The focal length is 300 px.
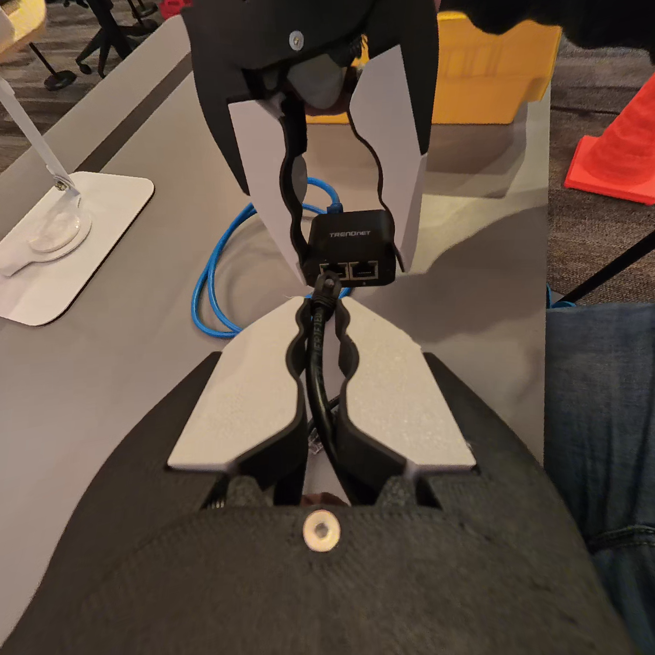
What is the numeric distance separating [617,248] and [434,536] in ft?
4.669

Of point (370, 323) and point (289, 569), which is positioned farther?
point (370, 323)

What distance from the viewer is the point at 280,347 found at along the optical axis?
0.313 ft

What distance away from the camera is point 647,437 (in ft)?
0.729

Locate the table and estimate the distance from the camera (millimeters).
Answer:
(159, 281), 315 millimeters

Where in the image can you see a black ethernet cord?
(318, 354)

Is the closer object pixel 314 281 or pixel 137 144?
pixel 314 281

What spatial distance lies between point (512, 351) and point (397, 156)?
178mm

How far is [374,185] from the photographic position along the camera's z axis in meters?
0.336

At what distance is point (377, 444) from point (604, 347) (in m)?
0.309

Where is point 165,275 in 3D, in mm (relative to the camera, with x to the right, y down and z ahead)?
(-176, -57, 317)

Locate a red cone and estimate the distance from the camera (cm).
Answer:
[628,143], 101.9 cm

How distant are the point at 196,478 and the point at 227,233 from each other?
0.296 meters

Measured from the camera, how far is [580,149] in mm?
1183

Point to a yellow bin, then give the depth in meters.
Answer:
[487,74], 0.306 meters

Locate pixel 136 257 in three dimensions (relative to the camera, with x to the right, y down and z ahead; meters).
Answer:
(-0.220, -0.081, 0.335)

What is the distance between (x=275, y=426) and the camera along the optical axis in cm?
7.1

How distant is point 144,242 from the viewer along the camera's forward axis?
0.344 m

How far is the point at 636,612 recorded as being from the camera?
18.9 cm

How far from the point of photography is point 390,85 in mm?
121

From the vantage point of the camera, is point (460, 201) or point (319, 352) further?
point (460, 201)
